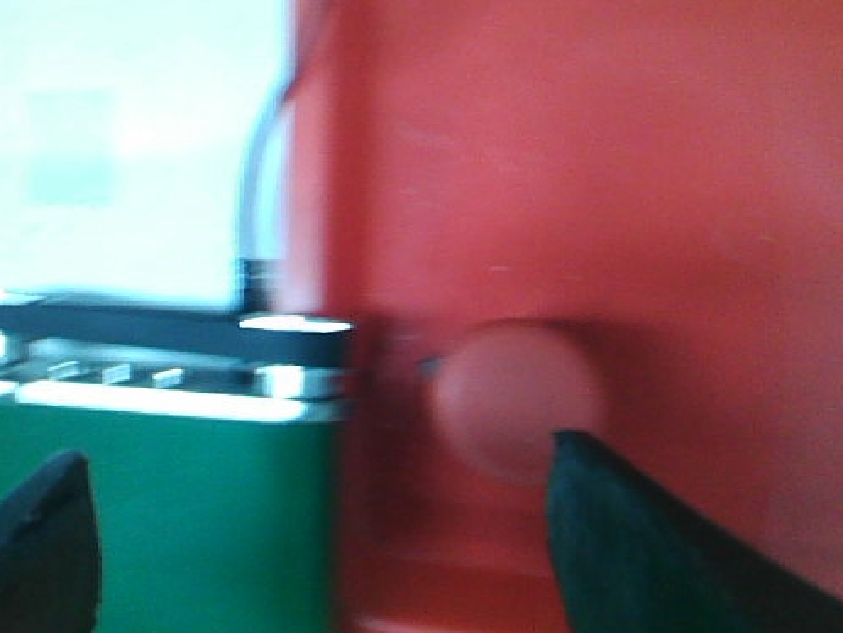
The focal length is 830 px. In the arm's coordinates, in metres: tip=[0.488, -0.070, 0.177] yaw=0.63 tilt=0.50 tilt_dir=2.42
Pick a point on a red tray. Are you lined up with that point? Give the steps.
Red tray: pixel (589, 114)
Going straight down, the gripper lands at: (387, 440)
Offset right in the image ≈ 0.066 m
Offset up in the image ≈ 0.098 m
Image right, in the arm's axes = (cos(yaw), sin(yaw)) = (cos(0.63), sin(0.63)) = (0.808, 0.589)
Image up, in the arm's axes = (-sin(yaw), cos(yaw)) = (-0.589, 0.808)
Move = offset right * image right + offset up * image up = 0.066 * (0.808, 0.589) + 0.098 * (-0.589, 0.808) = (-0.004, 0.118) m
Goal = tip + move = (0.488, -0.070) + (-0.004, 0.118) = (0.484, 0.048) m
Distance to move = sqrt((-0.004)^2 + 0.118^2) = 0.118 m
Lined up (within 0.02 m)? 0.118 >= 0.02, so no
